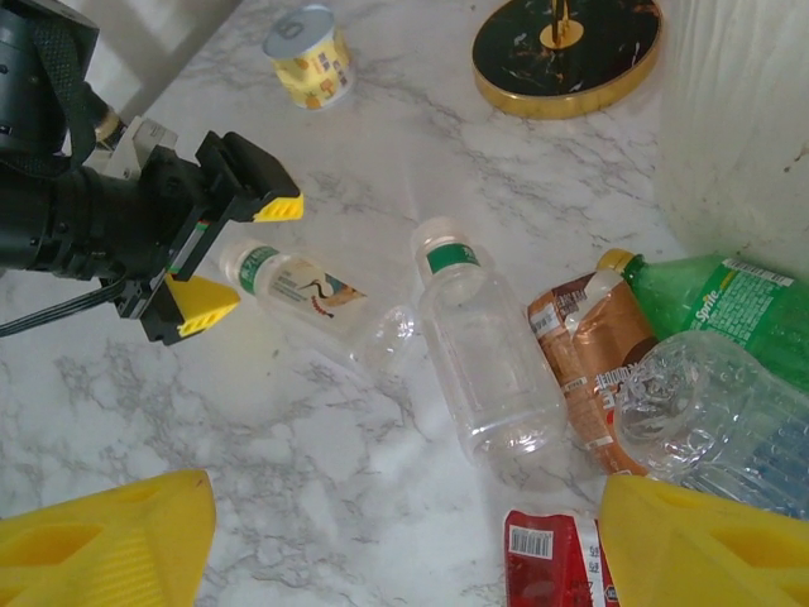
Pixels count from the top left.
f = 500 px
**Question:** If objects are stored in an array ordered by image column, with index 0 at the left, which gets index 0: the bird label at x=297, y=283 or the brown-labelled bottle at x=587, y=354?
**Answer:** The bird label.

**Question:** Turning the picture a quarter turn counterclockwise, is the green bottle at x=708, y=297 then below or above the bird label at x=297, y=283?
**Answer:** Above.

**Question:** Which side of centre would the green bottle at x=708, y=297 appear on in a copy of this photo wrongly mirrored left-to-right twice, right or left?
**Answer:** Right.

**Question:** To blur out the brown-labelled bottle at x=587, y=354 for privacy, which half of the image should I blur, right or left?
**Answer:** Right.

